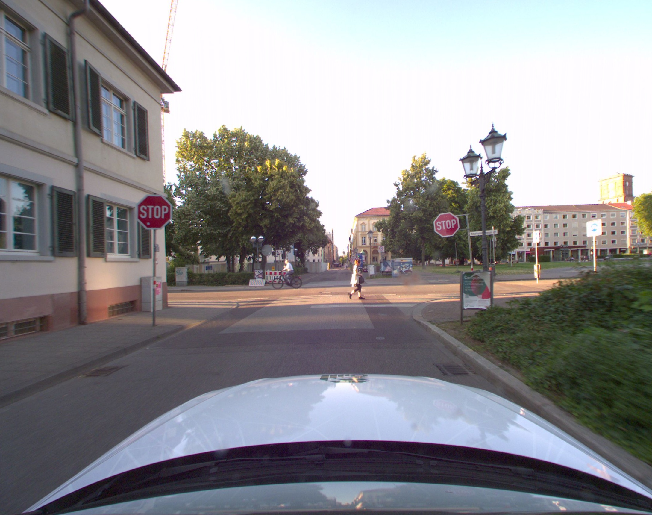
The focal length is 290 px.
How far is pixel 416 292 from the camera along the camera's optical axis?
1398cm

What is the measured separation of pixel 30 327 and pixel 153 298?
343 centimetres

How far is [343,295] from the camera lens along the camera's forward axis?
44.1ft

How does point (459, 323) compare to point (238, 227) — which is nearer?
point (459, 323)

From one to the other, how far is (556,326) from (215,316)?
8838 millimetres

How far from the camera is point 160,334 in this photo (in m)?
7.29

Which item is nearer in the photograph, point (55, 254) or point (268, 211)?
point (55, 254)

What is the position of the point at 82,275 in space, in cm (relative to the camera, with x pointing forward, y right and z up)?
(771, -615, -45)

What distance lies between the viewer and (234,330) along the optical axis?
7.25 metres

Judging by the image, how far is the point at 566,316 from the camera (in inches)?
169

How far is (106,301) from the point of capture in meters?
8.49

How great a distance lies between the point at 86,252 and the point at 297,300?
7058 mm

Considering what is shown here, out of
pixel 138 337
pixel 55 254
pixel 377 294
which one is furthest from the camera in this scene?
pixel 377 294

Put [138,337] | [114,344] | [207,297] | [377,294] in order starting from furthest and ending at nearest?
[207,297]
[377,294]
[138,337]
[114,344]

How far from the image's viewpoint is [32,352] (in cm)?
533

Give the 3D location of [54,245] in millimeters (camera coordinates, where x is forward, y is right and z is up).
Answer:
(7112, -6289, 260)

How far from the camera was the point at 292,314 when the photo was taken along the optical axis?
356 inches

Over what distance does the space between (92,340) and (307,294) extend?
359 inches

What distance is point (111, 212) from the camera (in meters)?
9.13

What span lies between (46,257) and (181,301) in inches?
292

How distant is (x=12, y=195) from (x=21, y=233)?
78 centimetres

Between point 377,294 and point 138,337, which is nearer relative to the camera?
point 138,337

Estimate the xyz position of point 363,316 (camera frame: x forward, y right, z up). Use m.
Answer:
(8.14, 1.09, -1.67)
